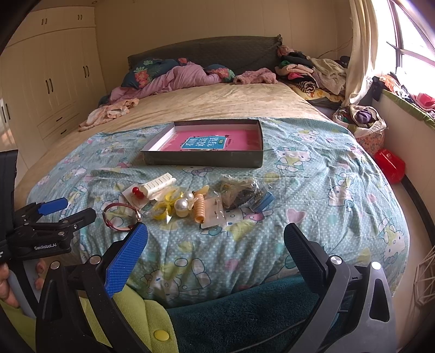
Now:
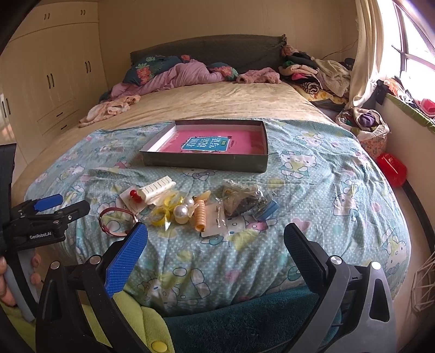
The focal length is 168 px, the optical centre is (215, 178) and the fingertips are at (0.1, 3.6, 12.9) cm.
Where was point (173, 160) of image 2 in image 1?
[174, 158]
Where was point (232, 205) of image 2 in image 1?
[230, 198]
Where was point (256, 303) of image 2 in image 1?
[255, 291]
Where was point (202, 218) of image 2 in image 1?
[202, 210]
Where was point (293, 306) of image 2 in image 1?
[291, 291]
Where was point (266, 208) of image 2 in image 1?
[262, 199]
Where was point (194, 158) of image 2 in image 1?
[193, 156]
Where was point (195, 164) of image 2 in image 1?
[194, 162]
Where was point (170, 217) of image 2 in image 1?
[171, 211]
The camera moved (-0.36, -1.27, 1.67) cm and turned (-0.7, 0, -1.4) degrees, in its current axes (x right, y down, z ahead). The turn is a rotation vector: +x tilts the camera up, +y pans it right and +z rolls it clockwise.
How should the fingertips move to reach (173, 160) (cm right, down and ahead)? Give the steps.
Match in image 1: (174, 158)
Lens distortion: small
With the camera's turn undone = (174, 158) rotated by (0.7, 0, 1.4) degrees = (174, 155)
Parallax in y = 155 - 160 = -5 px, too small to triangulate
Depth by eye ≈ 36.4 cm
Right of the camera ≈ -9.4 cm
Down from the camera ≈ -4.0 cm
From the fingertips = (right, down, depth) - fingertips = (-9.4, -4.0, 36.4) - (0.1, 3.6, 12.9) = (-9.5, -7.6, 23.5) cm
Would the fingertips close on that exact spot? no
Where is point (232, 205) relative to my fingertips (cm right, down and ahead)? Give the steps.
Match in image 1: (230, 198)
Lens distortion: small
With the camera's turn undone = (230, 198) rotated by (0.7, 0, 1.4) degrees = (230, 196)
Parallax in y = 196 - 205 = -9 px, too small to triangulate
Depth by eye ≈ 26.8 cm
Right of the camera ≈ 2.7 cm
Down from the camera ≈ 4.5 cm
From the fingertips = (right, down, depth) - fingertips = (2.7, 4.5, 26.8) - (0.1, 3.6, 12.9) = (2.6, 0.9, 13.9) cm
Would the fingertips close on that exact spot? no
